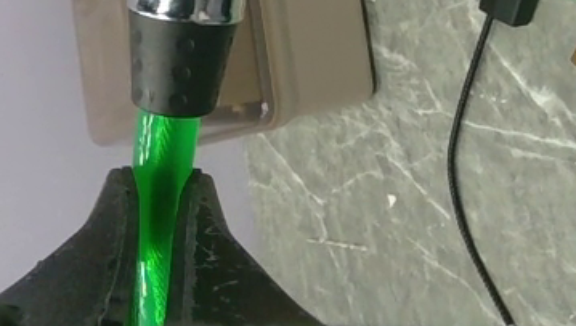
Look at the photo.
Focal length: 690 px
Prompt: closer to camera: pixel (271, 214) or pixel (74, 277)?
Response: pixel (74, 277)

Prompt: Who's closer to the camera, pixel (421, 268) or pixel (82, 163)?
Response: pixel (421, 268)

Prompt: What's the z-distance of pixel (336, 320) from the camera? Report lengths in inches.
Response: 28.6 inches

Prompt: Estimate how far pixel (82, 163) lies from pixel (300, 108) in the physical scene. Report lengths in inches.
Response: 12.4 inches

